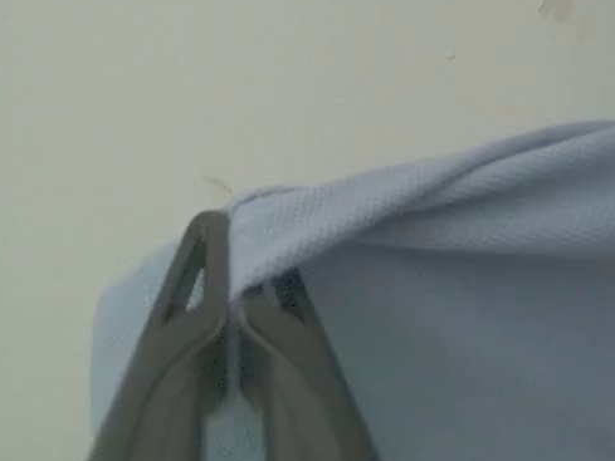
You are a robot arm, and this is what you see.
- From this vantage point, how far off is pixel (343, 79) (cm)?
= 31.1
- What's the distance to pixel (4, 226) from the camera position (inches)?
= 11.8
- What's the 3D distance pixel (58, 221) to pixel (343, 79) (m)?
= 0.161
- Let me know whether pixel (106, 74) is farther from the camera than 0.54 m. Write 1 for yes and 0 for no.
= 0
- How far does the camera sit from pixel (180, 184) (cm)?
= 30.5
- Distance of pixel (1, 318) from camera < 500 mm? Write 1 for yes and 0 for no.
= 1
